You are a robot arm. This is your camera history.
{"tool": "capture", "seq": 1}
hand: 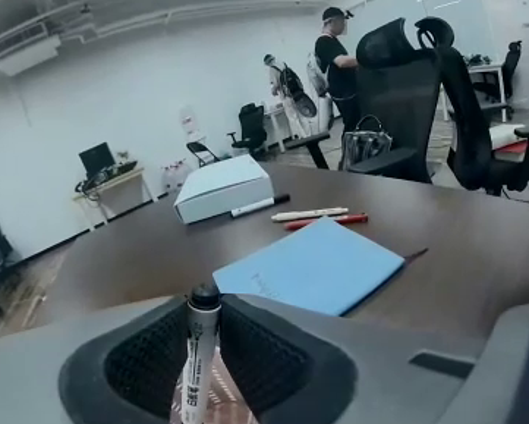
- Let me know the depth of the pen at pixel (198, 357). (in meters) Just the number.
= 0.10
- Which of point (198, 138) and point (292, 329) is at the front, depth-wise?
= point (292, 329)
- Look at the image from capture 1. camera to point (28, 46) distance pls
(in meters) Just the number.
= 1.28
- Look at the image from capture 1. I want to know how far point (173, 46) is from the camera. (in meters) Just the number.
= 2.83
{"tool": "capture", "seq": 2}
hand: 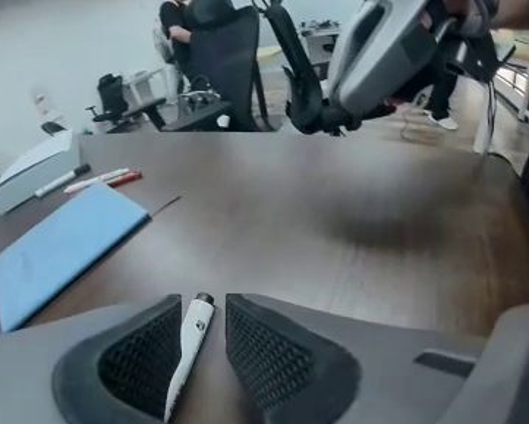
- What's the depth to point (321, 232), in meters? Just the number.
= 0.20
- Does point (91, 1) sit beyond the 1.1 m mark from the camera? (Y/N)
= Y
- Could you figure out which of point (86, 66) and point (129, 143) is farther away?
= point (86, 66)
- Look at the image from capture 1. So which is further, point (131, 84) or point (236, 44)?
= point (236, 44)
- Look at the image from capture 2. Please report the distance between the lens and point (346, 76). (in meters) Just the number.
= 0.14
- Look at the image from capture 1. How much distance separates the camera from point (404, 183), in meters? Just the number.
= 0.45
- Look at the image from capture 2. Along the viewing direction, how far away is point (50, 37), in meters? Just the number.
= 1.60
